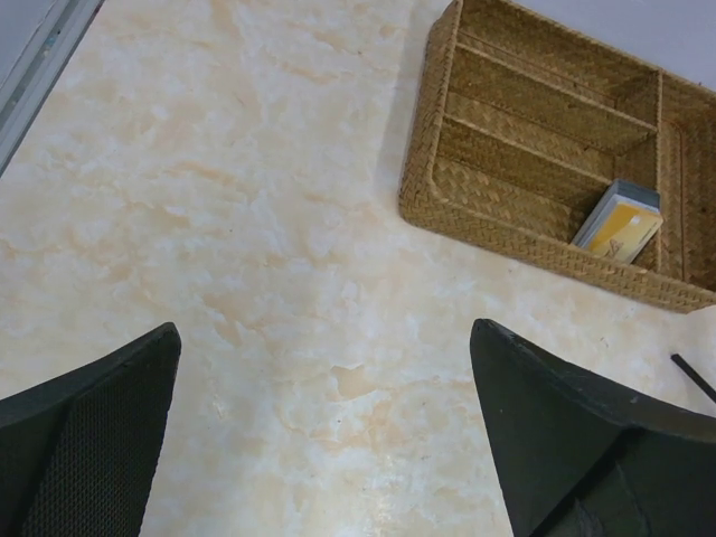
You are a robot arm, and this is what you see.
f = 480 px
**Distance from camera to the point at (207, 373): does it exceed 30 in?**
no

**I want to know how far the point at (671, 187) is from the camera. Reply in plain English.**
That's 23.4 in.

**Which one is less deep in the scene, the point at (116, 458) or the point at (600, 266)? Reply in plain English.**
The point at (116, 458) is closest.

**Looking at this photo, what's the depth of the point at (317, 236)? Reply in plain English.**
About 17.3 in from the camera.

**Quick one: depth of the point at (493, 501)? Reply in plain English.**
It's 17.0 in away.

